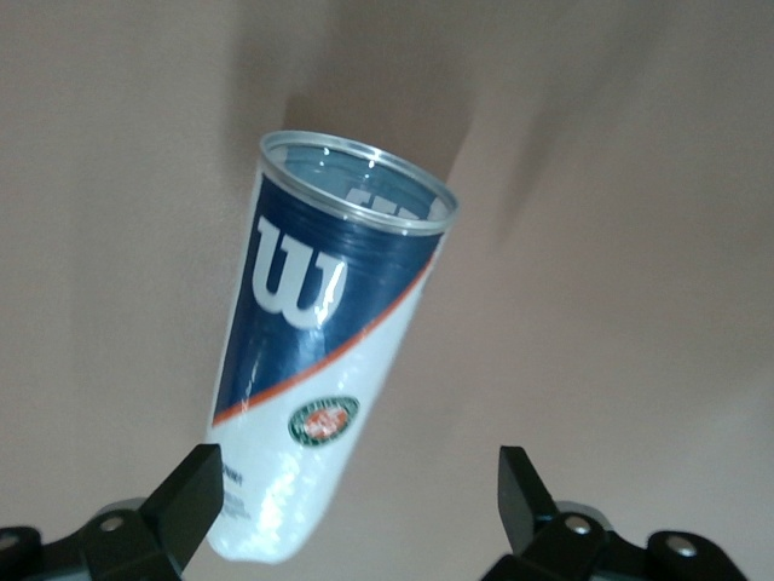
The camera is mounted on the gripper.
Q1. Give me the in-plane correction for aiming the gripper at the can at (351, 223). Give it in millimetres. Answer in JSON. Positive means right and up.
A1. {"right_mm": -1, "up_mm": 86}

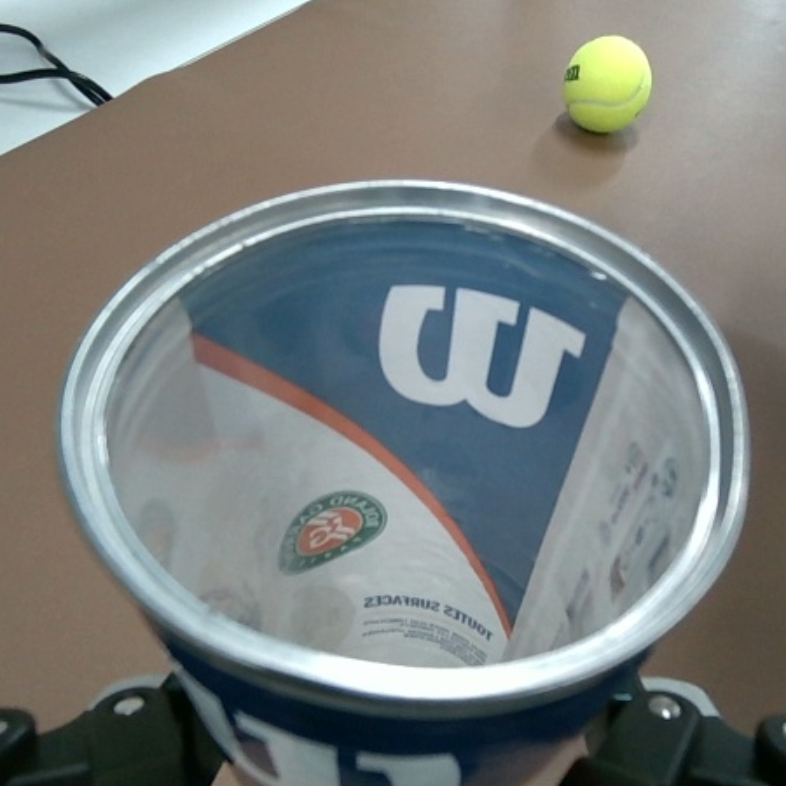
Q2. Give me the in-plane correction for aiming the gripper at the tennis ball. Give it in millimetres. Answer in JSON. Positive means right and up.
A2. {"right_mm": 119, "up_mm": 265}

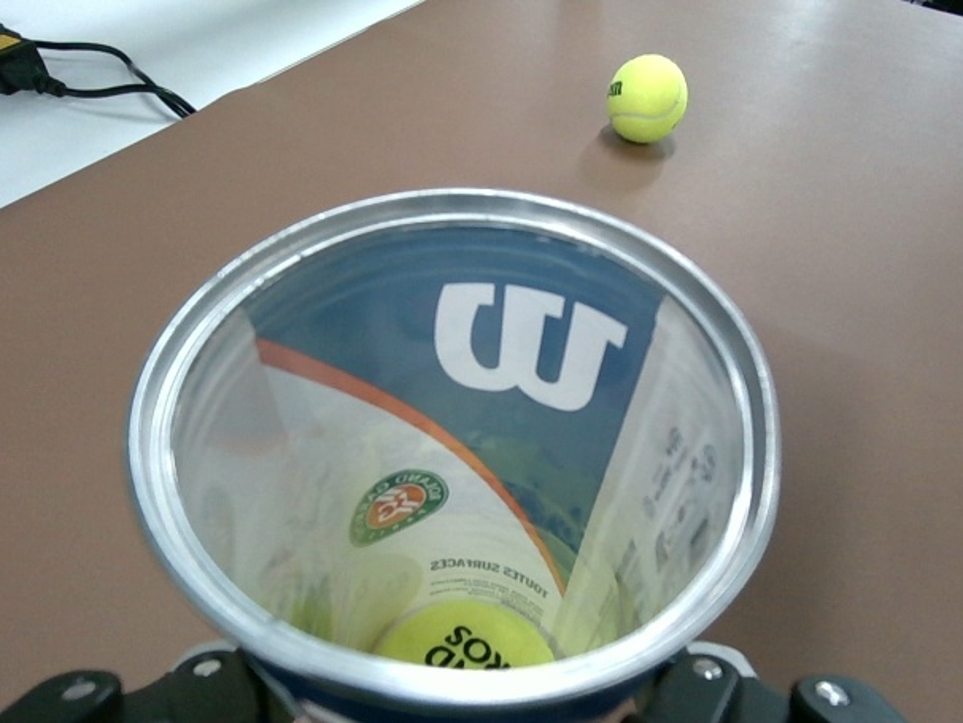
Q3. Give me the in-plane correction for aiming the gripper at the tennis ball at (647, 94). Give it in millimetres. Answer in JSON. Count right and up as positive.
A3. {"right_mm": 115, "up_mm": 265}

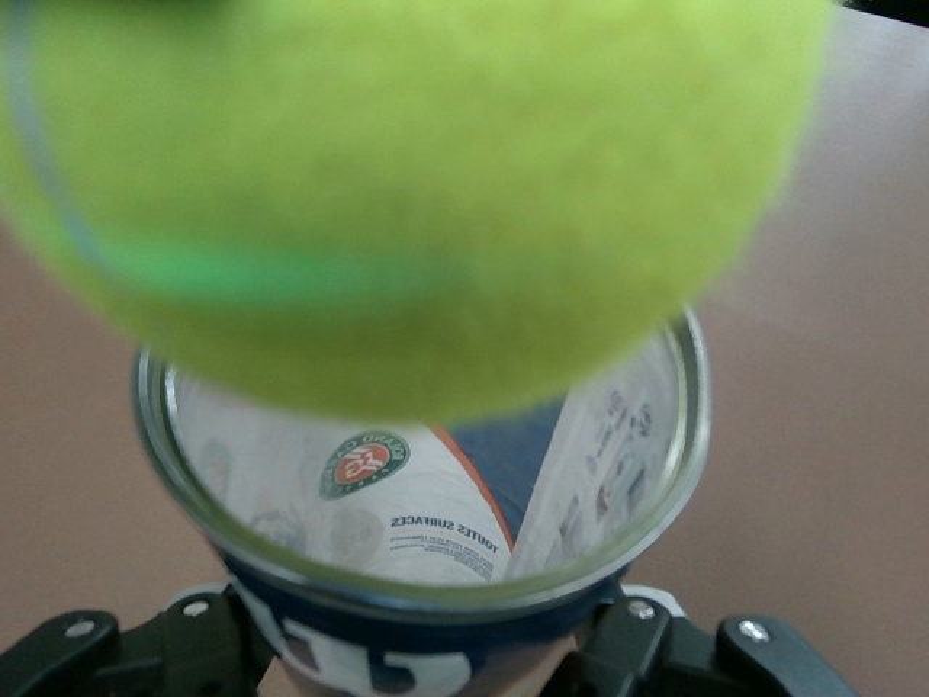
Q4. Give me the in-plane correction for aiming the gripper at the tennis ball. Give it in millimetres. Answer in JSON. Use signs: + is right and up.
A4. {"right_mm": -3, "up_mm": 89}

